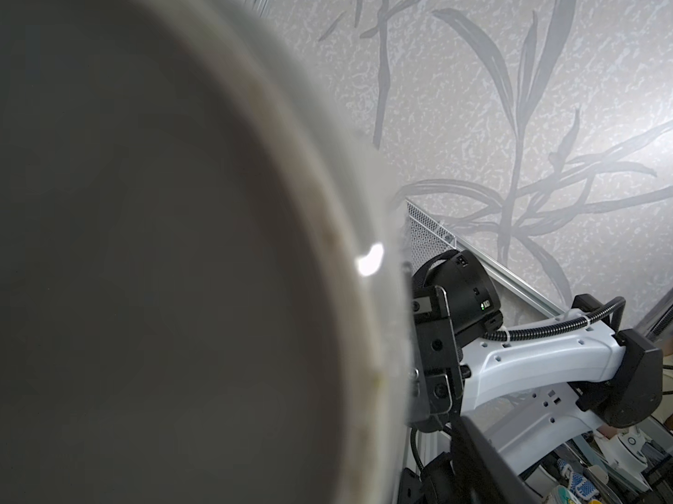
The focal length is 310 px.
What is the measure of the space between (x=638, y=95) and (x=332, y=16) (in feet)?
1.963

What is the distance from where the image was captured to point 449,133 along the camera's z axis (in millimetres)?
631

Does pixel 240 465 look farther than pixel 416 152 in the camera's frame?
No

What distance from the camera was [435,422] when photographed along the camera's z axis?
22.9cm

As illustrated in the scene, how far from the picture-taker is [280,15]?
0.686 m

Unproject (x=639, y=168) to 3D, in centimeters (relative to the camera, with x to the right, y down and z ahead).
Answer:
(57.1, -14.8, 53.8)

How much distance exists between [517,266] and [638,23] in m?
0.443

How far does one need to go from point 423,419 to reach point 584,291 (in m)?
0.651

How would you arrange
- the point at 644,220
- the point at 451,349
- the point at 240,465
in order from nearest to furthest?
1. the point at 240,465
2. the point at 451,349
3. the point at 644,220

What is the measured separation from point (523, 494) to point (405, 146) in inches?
26.26

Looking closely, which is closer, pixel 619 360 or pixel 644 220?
pixel 619 360

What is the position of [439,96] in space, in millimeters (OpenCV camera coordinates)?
(212, -296, 622)

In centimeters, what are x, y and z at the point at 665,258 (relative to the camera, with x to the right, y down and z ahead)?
(64.6, 1.2, 55.2)

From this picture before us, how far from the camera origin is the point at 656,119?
51.5 centimetres

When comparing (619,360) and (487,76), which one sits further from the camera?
(487,76)

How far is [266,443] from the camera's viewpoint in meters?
0.085

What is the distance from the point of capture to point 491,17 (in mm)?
567

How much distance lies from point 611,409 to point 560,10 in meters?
0.616

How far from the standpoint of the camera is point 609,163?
0.552 metres

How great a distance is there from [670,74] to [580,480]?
79.8 centimetres

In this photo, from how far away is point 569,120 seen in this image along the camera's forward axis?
1.835 ft

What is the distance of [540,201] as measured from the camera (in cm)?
60.3

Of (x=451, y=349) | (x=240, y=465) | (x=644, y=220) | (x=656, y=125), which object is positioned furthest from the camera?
(x=644, y=220)
